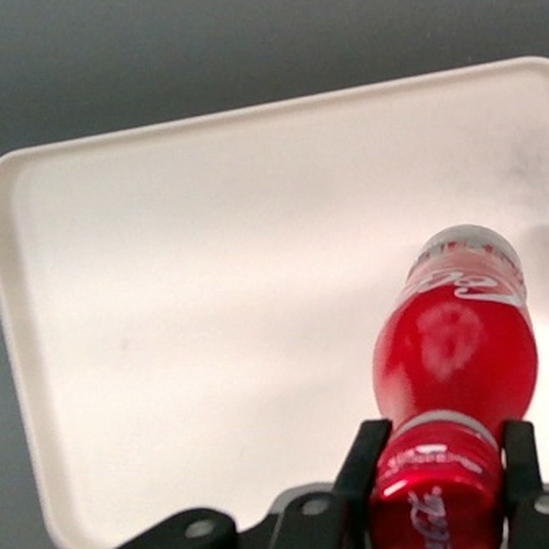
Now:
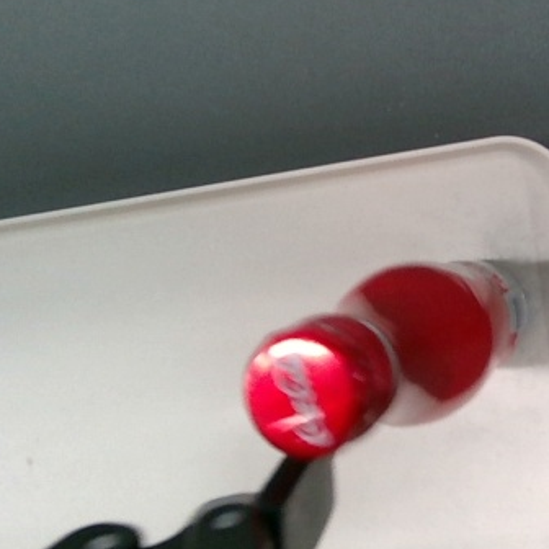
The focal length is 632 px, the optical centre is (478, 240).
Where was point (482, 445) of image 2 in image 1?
hidden
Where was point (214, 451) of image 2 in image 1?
[277, 337]
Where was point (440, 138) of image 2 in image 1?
[472, 59]
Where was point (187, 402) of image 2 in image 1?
[252, 295]
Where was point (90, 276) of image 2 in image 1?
[165, 186]
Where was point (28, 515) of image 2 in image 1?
[118, 393]
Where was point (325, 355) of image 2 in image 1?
moved
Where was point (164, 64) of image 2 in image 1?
out of view
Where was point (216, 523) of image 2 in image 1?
on the gripper
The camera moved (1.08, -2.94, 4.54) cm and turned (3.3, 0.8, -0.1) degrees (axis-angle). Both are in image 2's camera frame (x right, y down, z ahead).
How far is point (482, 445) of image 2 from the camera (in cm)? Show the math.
Same point in image 1: hidden, so can't triangulate
Depth ≈ 30.5 cm
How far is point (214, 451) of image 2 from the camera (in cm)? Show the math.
Same point in image 1: (277, 337)
Lens distortion: small
With the camera's turn undone = (277, 337) rotated by (-3.3, -0.8, 0.1) degrees = (265, 375)
Shift in y = 375 - 451 = -76 px
Pixels from centre = 375 - 240 = 135 px
Depth = (focal length · move down - pixels from centre · move ahead) / shift = (632 · (-2.94) - 135 · 4.54) / (-76) = (-1858.08 - 612.9) / (-76) = -2470.98 / (-76) = 32.5 cm
